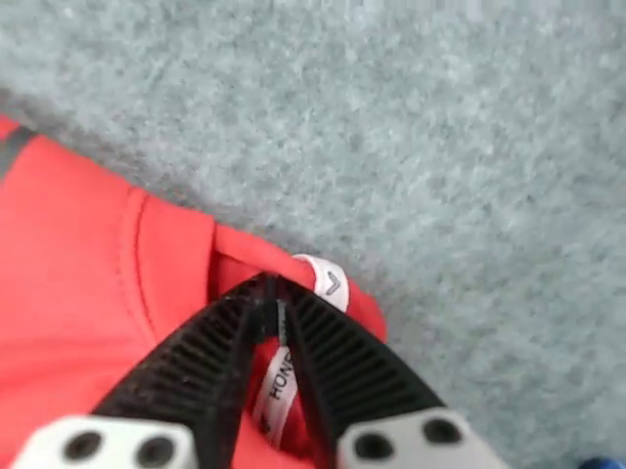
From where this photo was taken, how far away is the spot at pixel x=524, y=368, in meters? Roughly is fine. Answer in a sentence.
The distance from the camera to the spot at pixel x=524, y=368 is 0.14 m.
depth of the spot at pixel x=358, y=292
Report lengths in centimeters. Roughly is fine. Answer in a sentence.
The spot at pixel x=358, y=292 appears at a camera distance of 12 cm.
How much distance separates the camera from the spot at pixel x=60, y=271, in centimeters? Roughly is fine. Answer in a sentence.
The camera is separated from the spot at pixel x=60, y=271 by 11 cm.
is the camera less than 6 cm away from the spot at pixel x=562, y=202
No.
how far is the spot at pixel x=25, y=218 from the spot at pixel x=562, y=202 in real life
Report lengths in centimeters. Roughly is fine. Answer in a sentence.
The spot at pixel x=562, y=202 and the spot at pixel x=25, y=218 sit about 14 cm from each other.
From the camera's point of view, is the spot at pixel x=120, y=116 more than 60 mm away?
Yes.
